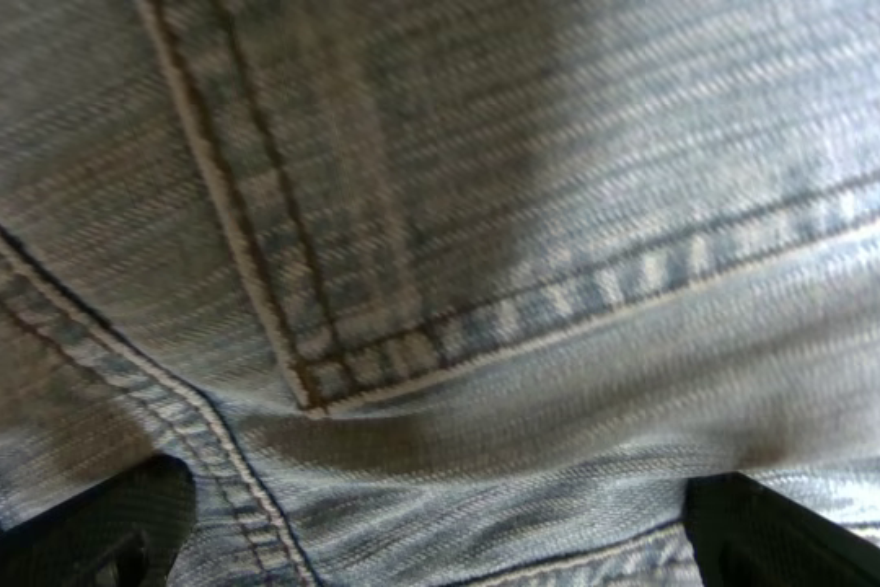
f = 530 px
tool-frame up/down offset to the denim at <478, 263>:
4 cm up
the denim at <478, 263> distance to camera:
8 cm
